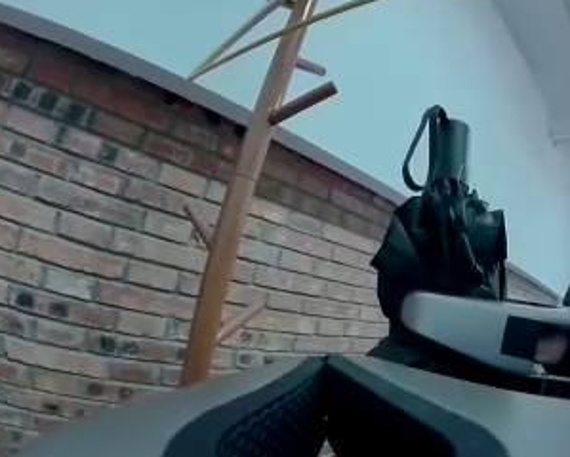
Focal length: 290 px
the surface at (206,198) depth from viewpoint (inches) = 27.3
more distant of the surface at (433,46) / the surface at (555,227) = surface at (555,227)
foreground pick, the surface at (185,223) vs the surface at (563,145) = surface at (185,223)
